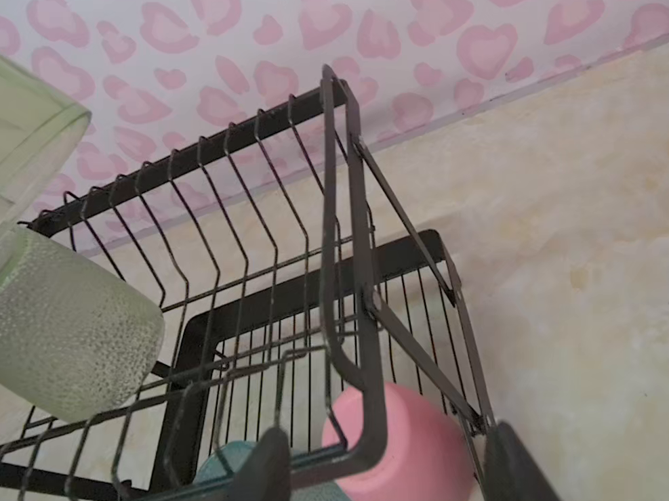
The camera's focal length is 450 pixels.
<question>Tell me how to nudge the arm so it's aiming right at the pink tumbler.</question>
<answer>Go 2.2 cm right and 17.7 cm down.</answer>
<question>Question for the scene: gripper goes 22 cm ahead in its facing direction — is the pink tumbler still beyond it? True or false?</question>
<answer>False.</answer>
